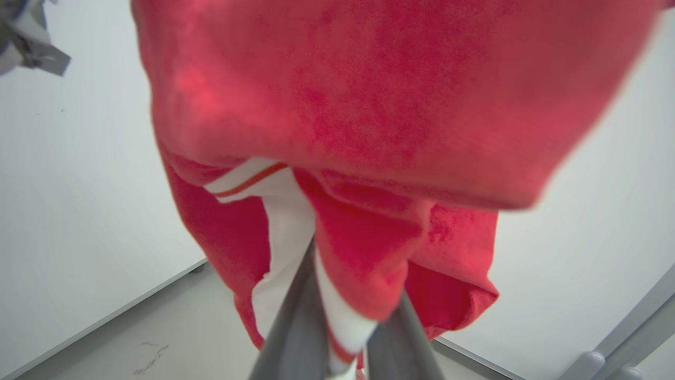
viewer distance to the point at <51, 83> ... 0.35 m
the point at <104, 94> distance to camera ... 0.41 m
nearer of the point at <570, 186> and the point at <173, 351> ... the point at <570, 186>
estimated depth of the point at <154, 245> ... 0.59 m
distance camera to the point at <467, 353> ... 0.64 m
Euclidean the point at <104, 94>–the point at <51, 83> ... 0.07 m
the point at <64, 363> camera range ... 0.51 m
